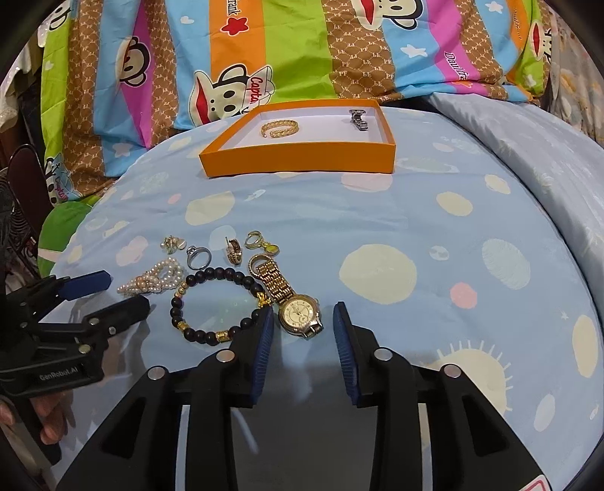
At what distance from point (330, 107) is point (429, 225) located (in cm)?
29.2

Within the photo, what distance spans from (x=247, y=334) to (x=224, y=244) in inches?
3.81

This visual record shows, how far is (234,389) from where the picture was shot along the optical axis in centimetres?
6.5

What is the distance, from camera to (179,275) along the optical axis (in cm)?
16.0

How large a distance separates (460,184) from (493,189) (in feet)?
0.140

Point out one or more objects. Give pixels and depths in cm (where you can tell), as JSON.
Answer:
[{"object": "woven gold open bangle", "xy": [280, 128]}, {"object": "silver stone-set ring", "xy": [199, 257]}, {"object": "pale blue planet-print bedspread", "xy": [434, 212], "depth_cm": 16.7}, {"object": "white floor", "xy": [324, 131], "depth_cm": 30.0}, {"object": "striped cartoon-monkey pillow", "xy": [264, 57], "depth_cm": 38.5}]

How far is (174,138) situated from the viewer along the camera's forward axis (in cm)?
41.4

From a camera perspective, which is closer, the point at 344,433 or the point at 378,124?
the point at 344,433

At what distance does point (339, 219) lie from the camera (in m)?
0.174

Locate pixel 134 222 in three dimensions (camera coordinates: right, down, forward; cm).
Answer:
(-20.1, -3.7, 22.3)

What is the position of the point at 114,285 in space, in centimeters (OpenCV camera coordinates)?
(-17.6, 2.9, 16.4)

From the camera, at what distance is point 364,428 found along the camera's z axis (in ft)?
0.278

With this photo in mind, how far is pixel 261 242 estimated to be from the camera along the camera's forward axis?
0.167m

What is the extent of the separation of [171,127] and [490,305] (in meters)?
0.662

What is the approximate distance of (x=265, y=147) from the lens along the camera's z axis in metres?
0.208

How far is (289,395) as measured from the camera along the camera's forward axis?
0.330 ft

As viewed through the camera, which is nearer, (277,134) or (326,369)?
(326,369)

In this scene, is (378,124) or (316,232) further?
(378,124)
